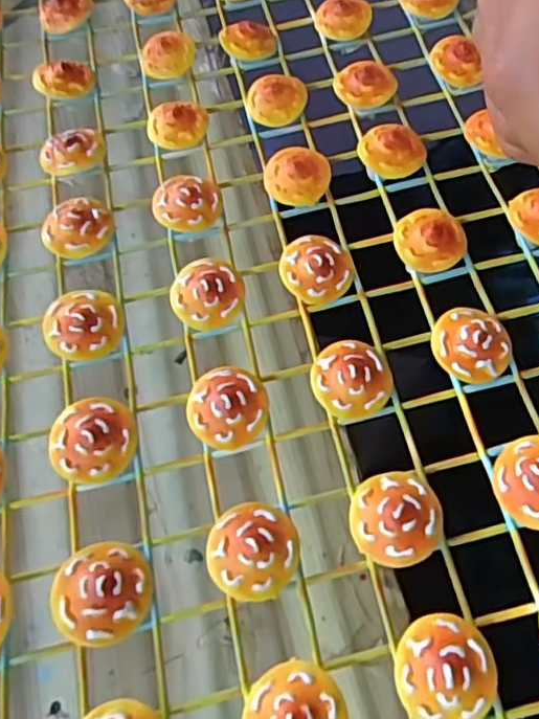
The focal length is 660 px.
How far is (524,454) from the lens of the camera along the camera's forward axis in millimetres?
148

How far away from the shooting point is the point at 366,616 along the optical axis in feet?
0.557

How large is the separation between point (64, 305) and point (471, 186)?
0.165 m

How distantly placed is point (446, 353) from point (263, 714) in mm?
85

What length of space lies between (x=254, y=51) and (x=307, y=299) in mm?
98

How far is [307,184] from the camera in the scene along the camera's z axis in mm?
188

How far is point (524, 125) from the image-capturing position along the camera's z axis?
13.3cm

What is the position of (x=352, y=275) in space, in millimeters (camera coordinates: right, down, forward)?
(24, -24, 177)

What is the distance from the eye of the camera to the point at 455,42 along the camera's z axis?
20.0 centimetres

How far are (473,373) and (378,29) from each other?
0.434 ft

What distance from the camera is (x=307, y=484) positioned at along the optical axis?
188 mm

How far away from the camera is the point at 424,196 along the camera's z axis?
19.0 centimetres

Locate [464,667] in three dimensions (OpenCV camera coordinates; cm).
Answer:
(3.9, 5.7, 13.5)

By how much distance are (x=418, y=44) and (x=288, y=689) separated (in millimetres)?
199

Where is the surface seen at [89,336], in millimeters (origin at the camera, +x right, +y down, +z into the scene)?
(-45, -8, 177)

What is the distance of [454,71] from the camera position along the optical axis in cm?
19.8

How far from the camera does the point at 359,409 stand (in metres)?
0.162
